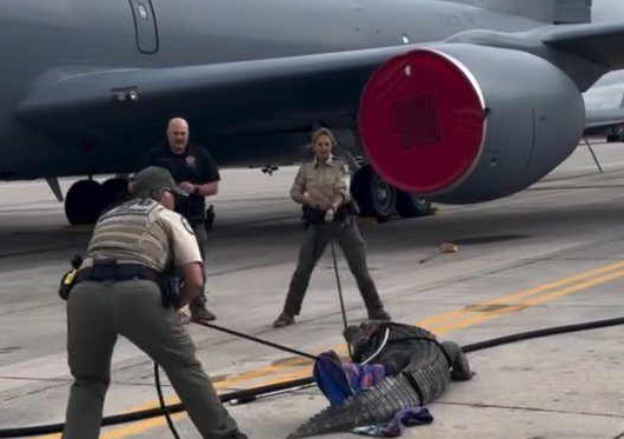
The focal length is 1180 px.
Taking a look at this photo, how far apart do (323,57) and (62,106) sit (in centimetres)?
291

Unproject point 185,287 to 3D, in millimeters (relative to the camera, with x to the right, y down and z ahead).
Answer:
(-516, 278, 4822)

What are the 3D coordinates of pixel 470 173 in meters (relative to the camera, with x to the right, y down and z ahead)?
(1.58, -0.46, 11.87)

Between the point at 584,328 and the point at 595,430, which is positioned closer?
the point at 595,430

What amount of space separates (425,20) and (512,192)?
7993 mm

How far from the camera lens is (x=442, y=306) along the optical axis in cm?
868

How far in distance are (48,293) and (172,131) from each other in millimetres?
2475

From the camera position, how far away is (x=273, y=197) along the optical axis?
2678cm

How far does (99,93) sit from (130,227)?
844 centimetres

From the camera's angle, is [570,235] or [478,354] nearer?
[478,354]

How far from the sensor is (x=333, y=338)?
7639 mm

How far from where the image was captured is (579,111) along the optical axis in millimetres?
13420

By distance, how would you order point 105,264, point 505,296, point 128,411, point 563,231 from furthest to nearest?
point 563,231, point 505,296, point 128,411, point 105,264

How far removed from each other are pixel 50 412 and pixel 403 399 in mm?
1789

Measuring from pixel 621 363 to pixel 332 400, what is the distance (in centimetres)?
182

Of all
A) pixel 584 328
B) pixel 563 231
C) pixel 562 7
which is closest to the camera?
pixel 584 328

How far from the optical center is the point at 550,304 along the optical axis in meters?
8.45

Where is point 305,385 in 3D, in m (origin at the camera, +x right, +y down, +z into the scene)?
(-0.03, 0.86, 6.11)

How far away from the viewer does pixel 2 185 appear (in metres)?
43.7

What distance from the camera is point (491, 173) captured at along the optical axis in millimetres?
12043

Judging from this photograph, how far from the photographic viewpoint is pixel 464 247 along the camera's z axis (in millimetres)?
12839

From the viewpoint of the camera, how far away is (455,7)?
21214 millimetres

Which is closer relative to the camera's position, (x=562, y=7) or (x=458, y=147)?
(x=458, y=147)
